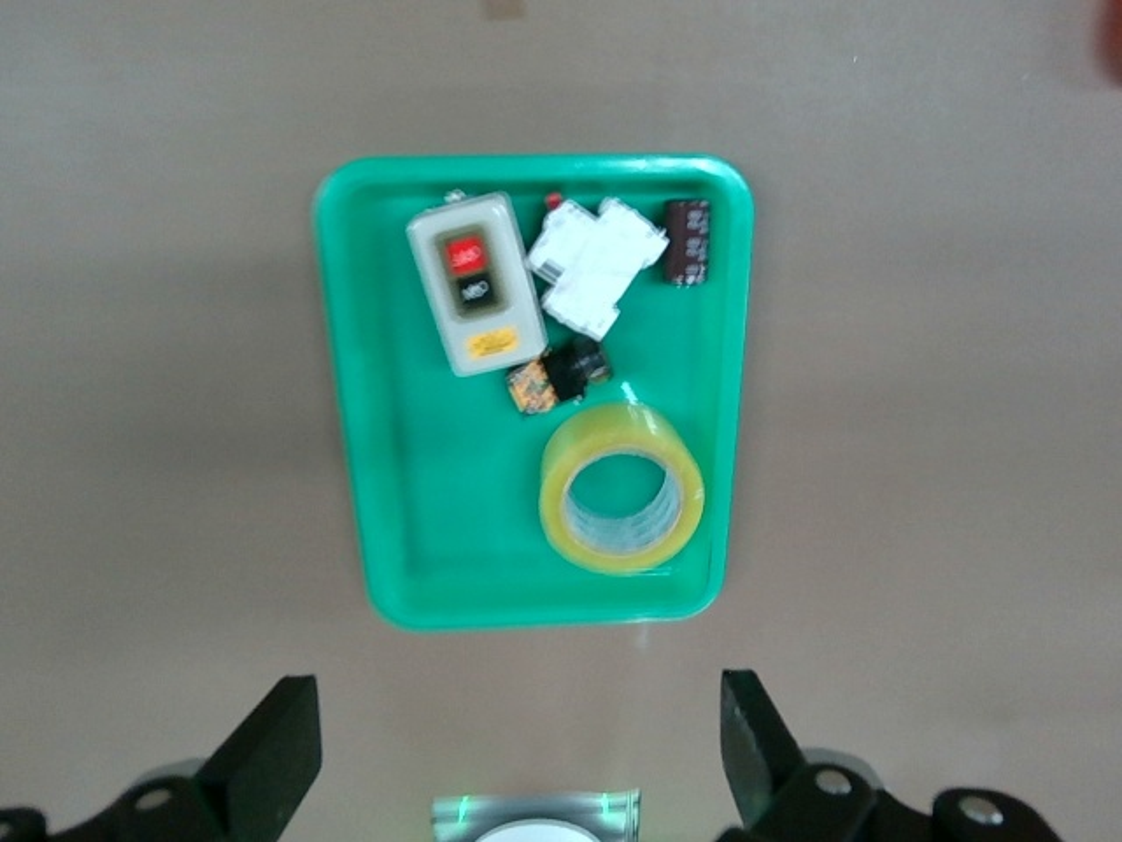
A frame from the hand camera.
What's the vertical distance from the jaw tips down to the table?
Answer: about 31.8 centimeters
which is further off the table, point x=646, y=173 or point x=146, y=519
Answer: point x=646, y=173
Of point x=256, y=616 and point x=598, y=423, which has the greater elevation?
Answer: point x=598, y=423
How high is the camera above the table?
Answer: about 44.7 centimeters
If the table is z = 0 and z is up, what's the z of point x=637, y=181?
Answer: about 1.5 centimeters
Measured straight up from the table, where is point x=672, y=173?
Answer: about 2.3 centimeters
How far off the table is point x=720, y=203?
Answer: about 2.3 centimeters
